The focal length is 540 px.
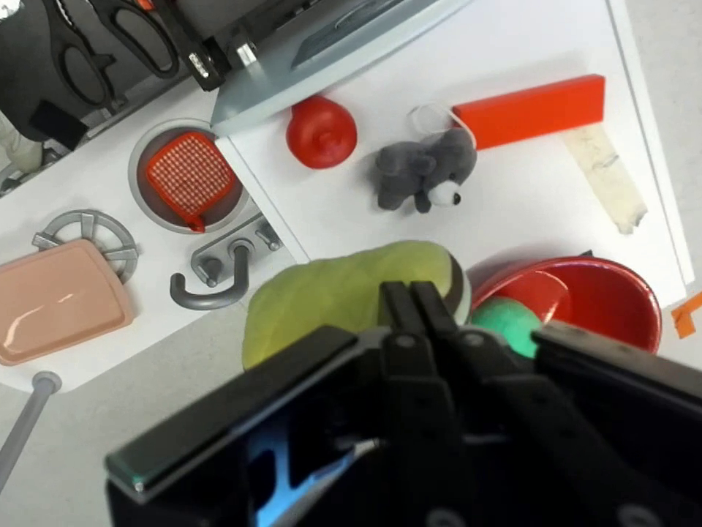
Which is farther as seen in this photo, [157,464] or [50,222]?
[50,222]

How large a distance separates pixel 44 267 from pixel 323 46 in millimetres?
564

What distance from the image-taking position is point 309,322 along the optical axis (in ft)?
0.557

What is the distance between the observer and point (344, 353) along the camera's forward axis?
0.396 feet

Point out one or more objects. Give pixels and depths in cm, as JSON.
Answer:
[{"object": "grey plush animal", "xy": [425, 165], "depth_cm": 32.0}]

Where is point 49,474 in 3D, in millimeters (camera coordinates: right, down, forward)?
(-847, 594, 1460)

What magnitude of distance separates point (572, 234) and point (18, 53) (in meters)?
0.441

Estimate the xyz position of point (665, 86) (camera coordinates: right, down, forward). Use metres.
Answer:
(0.714, -0.405, 1.270)

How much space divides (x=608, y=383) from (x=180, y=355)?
134.0 centimetres

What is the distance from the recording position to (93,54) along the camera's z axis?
1.333 feet

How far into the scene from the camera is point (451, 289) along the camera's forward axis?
18.0 centimetres

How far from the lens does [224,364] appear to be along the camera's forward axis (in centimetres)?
137.8

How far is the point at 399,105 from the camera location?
0.339 meters

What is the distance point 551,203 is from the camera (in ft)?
1.283

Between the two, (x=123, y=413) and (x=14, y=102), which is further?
(x=123, y=413)

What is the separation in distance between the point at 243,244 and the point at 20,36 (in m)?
0.402

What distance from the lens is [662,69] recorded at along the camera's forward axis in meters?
1.251

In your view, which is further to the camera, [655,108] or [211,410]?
[655,108]
